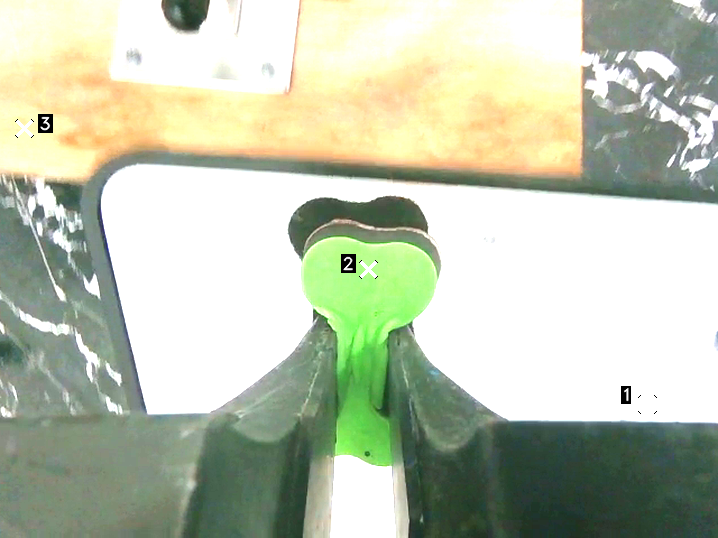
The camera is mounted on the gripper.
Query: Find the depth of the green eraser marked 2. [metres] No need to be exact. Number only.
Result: 0.12
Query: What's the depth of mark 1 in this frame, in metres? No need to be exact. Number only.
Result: 0.16
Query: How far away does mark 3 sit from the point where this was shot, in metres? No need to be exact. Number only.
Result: 0.27
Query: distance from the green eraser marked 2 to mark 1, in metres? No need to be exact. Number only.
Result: 0.12
